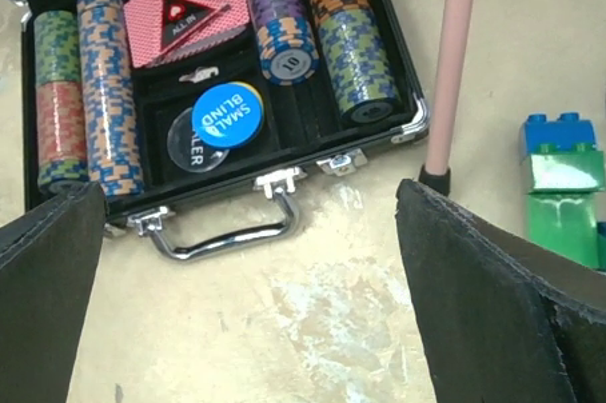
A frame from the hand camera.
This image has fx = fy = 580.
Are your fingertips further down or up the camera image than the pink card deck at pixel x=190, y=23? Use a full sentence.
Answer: In the camera image, the fingertips appear further down.
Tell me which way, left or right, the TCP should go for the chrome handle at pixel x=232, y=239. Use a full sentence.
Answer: Compared with the jaws, the chrome handle at pixel x=232, y=239 is off to the left.
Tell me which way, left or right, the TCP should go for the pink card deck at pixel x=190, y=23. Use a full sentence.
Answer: Compared with the jaws, the pink card deck at pixel x=190, y=23 is off to the left.
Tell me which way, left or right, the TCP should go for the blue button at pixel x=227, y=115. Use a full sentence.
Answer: Compared with the jaws, the blue button at pixel x=227, y=115 is off to the left.
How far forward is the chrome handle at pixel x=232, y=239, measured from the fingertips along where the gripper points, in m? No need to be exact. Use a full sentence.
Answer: Along the tool axis, the chrome handle at pixel x=232, y=239 sits beyond the tool tip by 0.13 meters.
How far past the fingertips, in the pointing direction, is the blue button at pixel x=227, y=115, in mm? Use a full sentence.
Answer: The forward distance from the fingertips along the gripper's pointing direction to the blue button at pixel x=227, y=115 is 204 millimeters.
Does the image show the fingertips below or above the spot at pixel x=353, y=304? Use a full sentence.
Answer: The fingertips appear above the spot at pixel x=353, y=304 in the image.
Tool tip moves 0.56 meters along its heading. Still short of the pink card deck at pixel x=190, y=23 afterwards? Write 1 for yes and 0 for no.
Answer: 0
